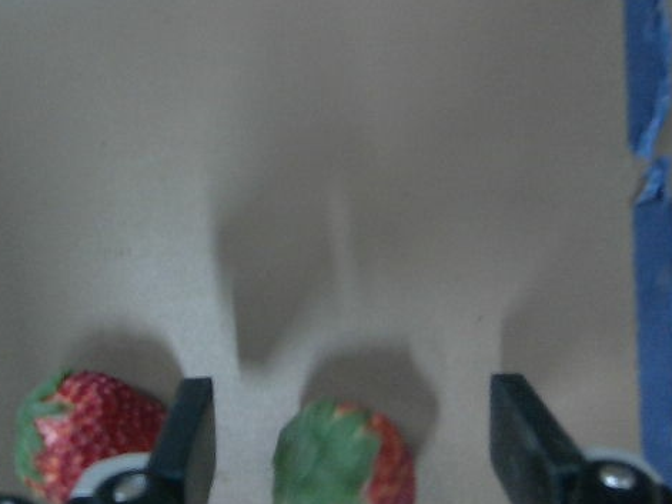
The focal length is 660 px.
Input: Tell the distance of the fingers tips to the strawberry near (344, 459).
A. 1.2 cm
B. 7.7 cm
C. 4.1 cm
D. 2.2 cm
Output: D
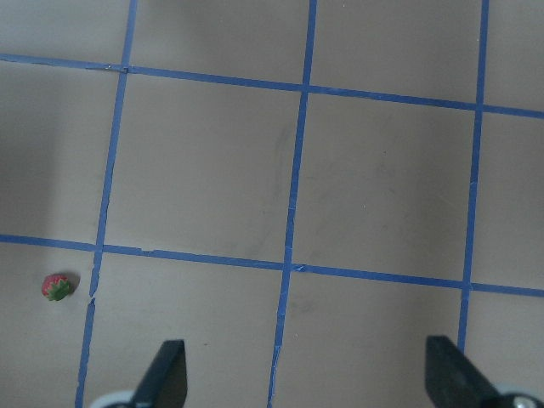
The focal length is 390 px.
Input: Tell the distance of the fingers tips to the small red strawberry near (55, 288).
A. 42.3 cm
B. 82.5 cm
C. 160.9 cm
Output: A
